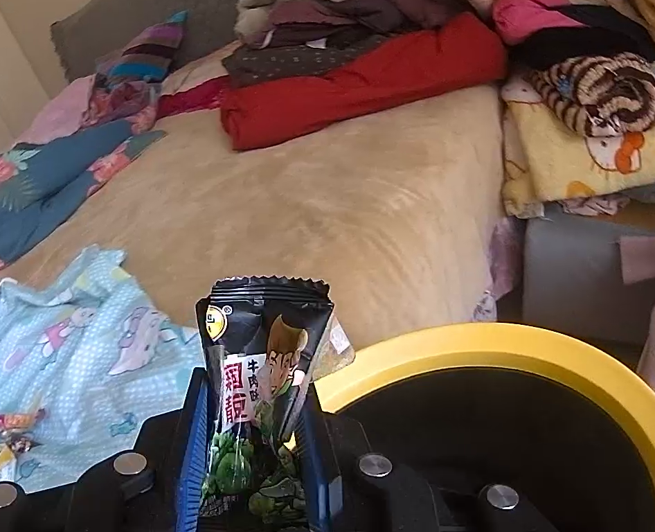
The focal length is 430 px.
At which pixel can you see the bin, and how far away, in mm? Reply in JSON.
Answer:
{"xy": [532, 357], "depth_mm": 225}

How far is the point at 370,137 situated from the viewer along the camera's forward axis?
576mm

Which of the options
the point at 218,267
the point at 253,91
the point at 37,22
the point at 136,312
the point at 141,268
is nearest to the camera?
the point at 136,312

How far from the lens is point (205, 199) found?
61.5cm

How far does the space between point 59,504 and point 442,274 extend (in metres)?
0.43

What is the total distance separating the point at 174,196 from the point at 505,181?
54.9 cm

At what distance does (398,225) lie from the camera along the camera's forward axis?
430mm

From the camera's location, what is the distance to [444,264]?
463mm

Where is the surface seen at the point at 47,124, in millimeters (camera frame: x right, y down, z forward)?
(-903, -486, 1126)

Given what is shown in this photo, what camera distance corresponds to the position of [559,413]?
0.734 feet

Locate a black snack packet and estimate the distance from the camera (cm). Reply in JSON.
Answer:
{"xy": [263, 377], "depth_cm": 11.0}

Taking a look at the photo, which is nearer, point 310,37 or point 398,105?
point 398,105

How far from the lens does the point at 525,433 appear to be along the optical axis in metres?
0.24

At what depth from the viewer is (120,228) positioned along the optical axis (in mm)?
651

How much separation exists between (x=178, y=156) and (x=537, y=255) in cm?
71.7

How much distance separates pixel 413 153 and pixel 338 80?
22.8cm

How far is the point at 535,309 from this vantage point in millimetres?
677

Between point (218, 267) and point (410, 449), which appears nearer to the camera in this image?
point (410, 449)

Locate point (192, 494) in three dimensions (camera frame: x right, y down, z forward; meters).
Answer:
(-0.026, 0.046, 0.074)
